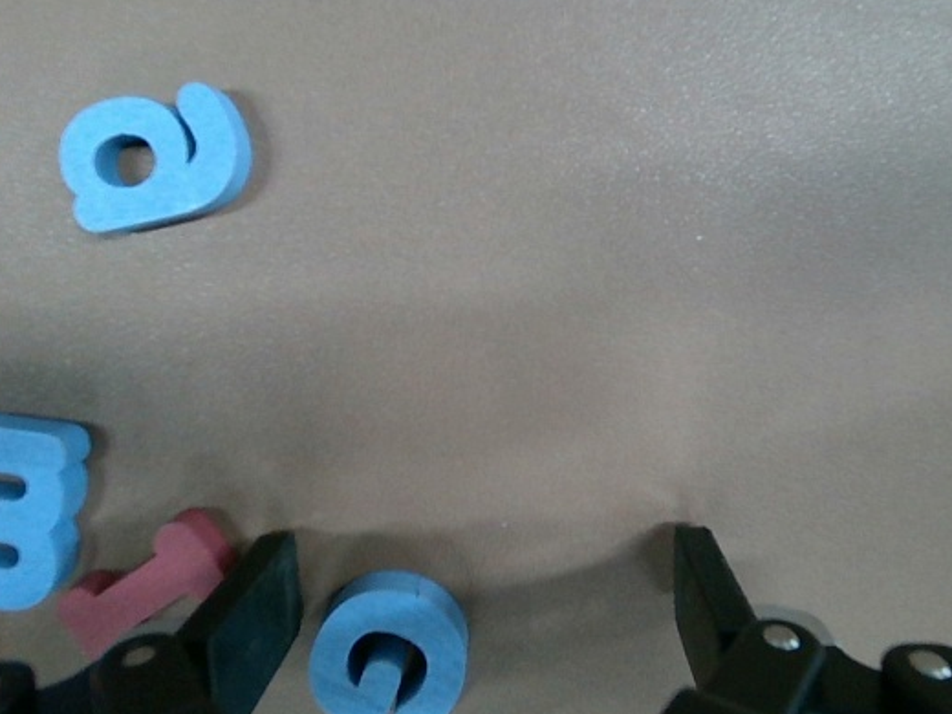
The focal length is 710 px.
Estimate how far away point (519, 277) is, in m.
0.144
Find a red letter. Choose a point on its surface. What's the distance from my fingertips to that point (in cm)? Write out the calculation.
Where the fingertips would meet: pixel (486, 548), depth ≈ 16.4 cm
Red letter: pixel (145, 572), depth ≈ 13.9 cm
Ahead = object depth − fingertip depth = 13.9 − 16.4 = -2.5 cm
Right of the fingertips ≈ -6.6 cm
Down from the fingertips ≈ -0.4 cm
Straight-line distance = √(ahead² + right² + down²) = √((-2.5)² + (-6.6)² + (-0.4)²) = 7.1 cm
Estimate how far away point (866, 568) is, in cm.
15.1
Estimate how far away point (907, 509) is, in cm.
15.0
